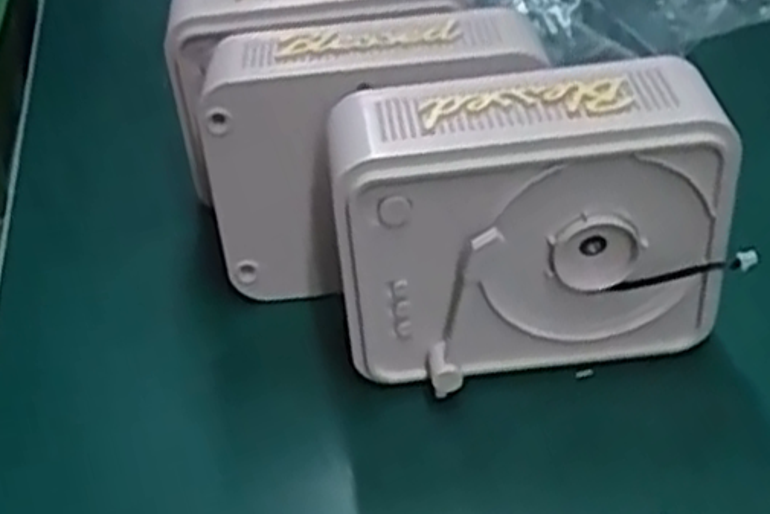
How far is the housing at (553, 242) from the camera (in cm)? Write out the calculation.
Edge pixels: (334, 215), (733, 215)
Physical span ≈ 13.4 cm
Apparent span = 733 - 334 = 399 px
Focal length ≈ 1050 px
Depth = focal length × physical span / apparent span = 1050 × 13.4 / 399 = 35.3 cm
